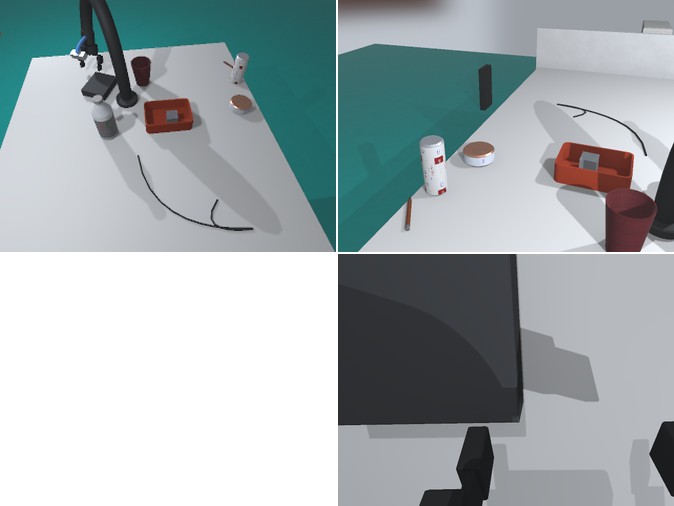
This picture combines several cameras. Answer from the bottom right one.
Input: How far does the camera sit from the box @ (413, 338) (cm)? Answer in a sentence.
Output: The box @ (413, 338) appears at a camera distance of 10.5 centimetres.
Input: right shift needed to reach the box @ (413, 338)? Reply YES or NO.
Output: NO
